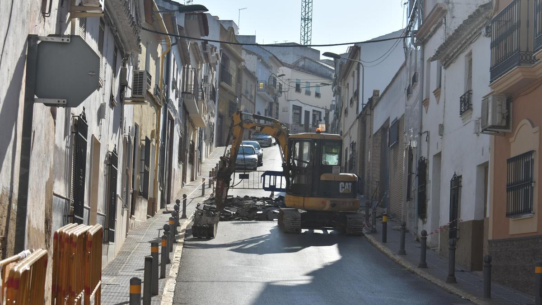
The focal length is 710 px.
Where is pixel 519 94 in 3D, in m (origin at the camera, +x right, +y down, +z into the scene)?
(4.41, -1.02, 12.60)

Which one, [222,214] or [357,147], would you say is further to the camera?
[357,147]

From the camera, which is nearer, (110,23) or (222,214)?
(110,23)

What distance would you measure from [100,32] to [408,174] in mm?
12371

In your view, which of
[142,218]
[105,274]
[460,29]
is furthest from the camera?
[142,218]

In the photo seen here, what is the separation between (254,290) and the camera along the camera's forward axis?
11.6 metres

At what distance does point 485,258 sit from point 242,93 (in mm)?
55528

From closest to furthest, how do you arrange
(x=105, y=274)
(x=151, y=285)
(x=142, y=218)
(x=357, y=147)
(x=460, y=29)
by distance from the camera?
(x=151, y=285) < (x=105, y=274) < (x=460, y=29) < (x=142, y=218) < (x=357, y=147)

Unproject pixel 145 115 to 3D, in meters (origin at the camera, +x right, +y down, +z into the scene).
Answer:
(-3.83, -1.12, 21.73)

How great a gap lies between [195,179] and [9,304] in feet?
116

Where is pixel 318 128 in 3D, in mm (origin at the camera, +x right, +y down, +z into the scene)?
(1558, -805, 23469)

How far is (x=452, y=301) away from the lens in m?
10.9

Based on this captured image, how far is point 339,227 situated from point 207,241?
14.9ft

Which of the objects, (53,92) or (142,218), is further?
(142,218)

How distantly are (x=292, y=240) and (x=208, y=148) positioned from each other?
3349 centimetres

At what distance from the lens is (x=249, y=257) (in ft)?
51.2

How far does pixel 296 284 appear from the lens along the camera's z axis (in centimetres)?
1224

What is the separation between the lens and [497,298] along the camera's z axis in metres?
11.1

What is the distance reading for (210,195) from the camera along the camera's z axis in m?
31.0

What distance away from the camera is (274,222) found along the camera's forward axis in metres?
23.5

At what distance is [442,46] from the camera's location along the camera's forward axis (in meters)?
17.5

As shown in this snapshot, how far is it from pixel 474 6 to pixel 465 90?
3.47m

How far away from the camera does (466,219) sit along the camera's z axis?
15648 mm
